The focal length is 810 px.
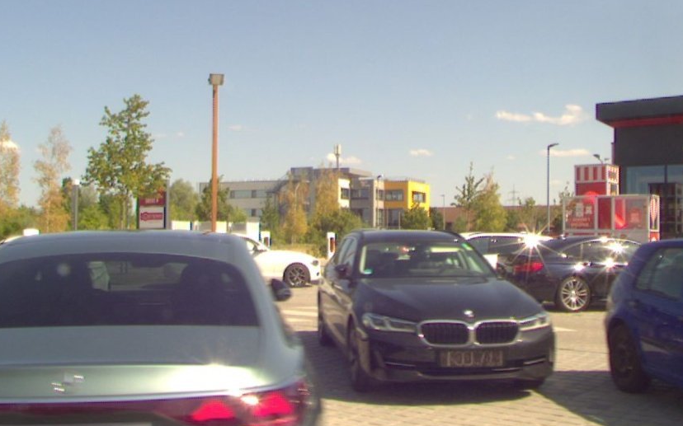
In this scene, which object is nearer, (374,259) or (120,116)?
(374,259)

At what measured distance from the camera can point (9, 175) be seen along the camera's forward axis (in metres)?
58.2

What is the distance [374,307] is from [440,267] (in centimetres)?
240

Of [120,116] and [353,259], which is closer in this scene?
[353,259]

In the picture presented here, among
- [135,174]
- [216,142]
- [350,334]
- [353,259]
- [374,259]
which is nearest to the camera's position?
[350,334]

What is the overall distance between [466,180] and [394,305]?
41.9m

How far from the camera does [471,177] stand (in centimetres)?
4849

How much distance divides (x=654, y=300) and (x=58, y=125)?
5719 cm

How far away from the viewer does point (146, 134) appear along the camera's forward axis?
92.5ft

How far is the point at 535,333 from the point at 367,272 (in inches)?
81.1

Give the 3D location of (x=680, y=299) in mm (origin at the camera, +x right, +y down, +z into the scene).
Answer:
(3121, 775, 7603)

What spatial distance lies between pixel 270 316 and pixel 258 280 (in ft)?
0.81

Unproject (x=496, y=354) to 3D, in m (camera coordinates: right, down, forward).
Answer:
(1.34, 1.18, 7.06)

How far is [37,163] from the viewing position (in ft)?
192

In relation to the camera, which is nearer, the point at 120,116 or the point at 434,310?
the point at 434,310

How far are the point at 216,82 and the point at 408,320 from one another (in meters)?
18.3

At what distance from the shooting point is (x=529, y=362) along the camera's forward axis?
23.3 feet

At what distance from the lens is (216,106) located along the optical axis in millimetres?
24429

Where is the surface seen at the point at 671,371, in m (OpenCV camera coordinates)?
(2.74, 1.27, 6.83)

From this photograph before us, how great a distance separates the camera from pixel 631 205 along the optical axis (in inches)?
1125

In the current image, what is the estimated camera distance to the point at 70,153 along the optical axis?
59633mm

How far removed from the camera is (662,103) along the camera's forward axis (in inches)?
1303

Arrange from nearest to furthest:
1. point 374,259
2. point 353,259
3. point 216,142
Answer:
point 353,259, point 374,259, point 216,142
